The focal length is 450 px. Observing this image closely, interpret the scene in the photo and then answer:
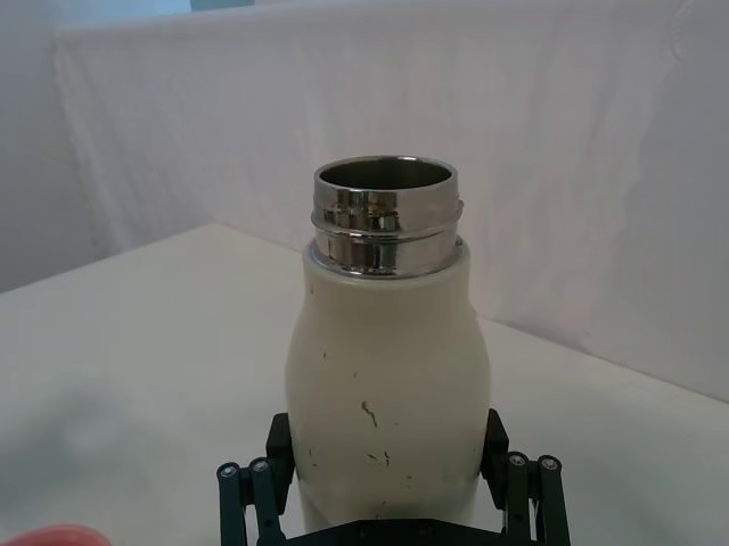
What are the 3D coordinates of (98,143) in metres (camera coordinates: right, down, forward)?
(-0.527, -0.267, 0.869)

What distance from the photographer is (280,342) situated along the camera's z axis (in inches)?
17.17

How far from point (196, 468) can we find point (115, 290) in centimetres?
32.4

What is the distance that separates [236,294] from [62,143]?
619mm

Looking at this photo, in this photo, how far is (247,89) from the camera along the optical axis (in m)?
0.541

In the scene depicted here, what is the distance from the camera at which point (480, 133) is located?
1.258 feet

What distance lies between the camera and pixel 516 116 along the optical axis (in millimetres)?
358

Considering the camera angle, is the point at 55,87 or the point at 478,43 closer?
the point at 478,43

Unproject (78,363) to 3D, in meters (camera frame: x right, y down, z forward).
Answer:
(-0.271, 0.078, 0.415)

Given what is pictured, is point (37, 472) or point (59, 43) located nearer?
point (37, 472)

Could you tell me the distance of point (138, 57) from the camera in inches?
25.95

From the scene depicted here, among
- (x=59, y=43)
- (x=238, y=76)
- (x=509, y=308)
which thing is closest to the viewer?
(x=509, y=308)

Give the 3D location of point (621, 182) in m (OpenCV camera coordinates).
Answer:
(0.188, -0.072, 0.330)

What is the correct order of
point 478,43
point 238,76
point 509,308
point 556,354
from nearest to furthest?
point 478,43 < point 556,354 < point 509,308 < point 238,76

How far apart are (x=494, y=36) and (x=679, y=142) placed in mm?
153

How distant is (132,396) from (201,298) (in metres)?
0.165

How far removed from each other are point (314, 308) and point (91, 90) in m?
0.894

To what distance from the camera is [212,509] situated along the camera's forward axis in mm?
279

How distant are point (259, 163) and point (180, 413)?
0.349 meters

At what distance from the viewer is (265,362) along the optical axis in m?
0.411

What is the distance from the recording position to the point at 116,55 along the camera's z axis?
695mm

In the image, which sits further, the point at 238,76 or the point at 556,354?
the point at 238,76

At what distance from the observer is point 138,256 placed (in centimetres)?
62.8
